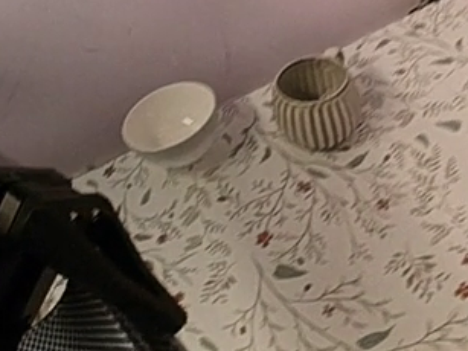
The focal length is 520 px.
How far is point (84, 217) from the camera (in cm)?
22.1
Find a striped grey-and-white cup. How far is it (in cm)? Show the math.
Pixel: (334, 103)
Edges: (276, 120), (355, 87)
Span in the image = √((355 − 276)² + (120 − 87)²) = 86 px
Real span ≈ 9.4 cm
Depth = focal length × real span / span in the image = 520 × 9.4 / 86 = 56.8 cm
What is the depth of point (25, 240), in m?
0.195
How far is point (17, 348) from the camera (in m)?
0.230
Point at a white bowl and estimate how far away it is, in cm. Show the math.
Pixel: (185, 103)
Edges: (122, 124), (217, 124)
Span in the image = 217 − 122 = 95 px
Real span ≈ 11.8 cm
Depth = focal length × real span / span in the image = 520 × 11.8 / 95 = 64.6 cm
